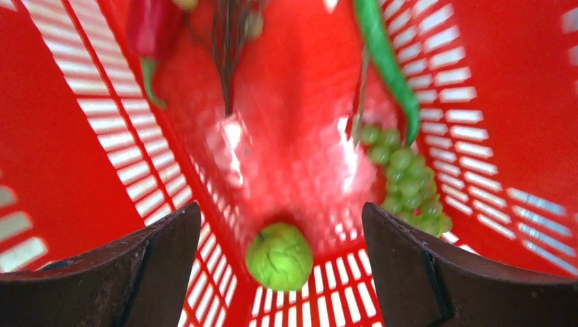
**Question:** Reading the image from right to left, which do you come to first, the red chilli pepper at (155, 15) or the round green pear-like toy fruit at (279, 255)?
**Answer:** the round green pear-like toy fruit

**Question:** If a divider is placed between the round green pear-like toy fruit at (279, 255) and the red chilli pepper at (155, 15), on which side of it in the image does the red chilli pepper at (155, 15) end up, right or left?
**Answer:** left

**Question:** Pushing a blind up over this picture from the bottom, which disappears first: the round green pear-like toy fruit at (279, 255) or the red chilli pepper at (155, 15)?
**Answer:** the round green pear-like toy fruit

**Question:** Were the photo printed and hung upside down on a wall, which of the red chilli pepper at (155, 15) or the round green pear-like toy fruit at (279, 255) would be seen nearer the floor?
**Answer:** the red chilli pepper

